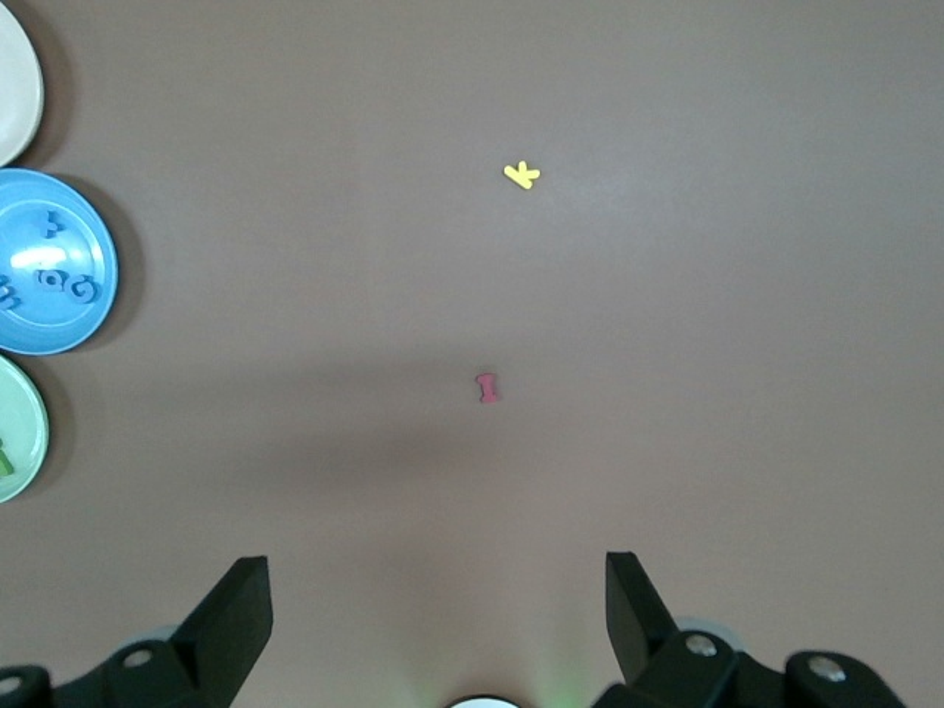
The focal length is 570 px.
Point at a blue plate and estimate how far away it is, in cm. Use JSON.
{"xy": [56, 250], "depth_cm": 62.6}
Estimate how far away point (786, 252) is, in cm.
60.3
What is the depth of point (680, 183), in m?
0.59
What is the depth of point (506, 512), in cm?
66.2
